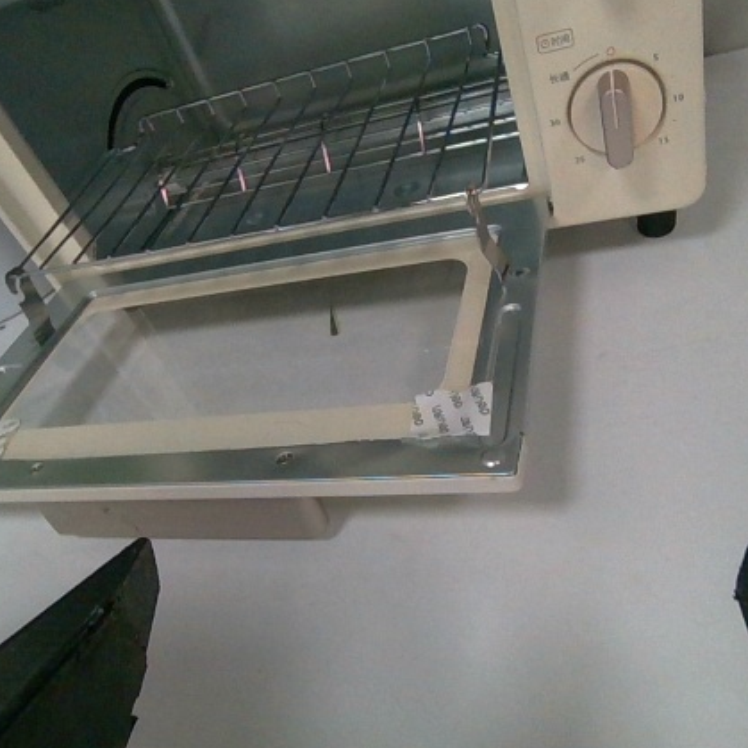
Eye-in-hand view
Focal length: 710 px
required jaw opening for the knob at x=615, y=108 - 4 centimeters
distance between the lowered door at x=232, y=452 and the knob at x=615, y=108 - 19 centimeters
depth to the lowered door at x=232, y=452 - 26 centimeters
